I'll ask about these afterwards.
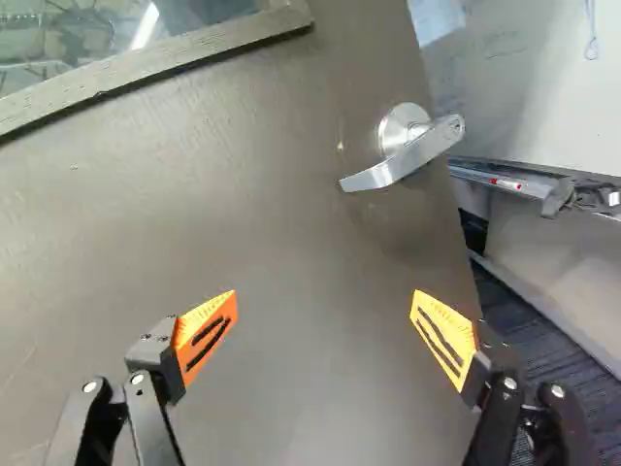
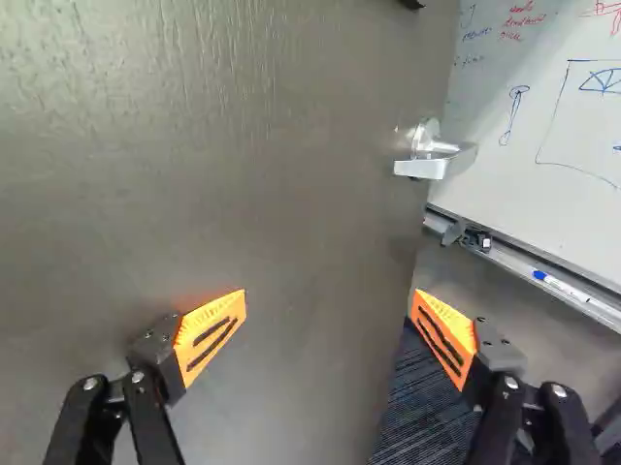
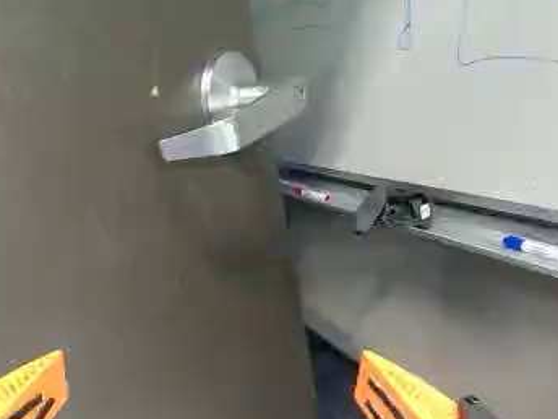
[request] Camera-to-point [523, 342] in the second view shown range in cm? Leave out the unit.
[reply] 82.6
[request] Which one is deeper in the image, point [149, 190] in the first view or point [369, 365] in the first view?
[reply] point [369, 365] in the first view
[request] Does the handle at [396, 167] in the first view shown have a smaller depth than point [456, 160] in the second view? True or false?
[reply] True.
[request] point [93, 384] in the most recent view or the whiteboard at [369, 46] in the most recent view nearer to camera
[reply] point [93, 384] in the most recent view
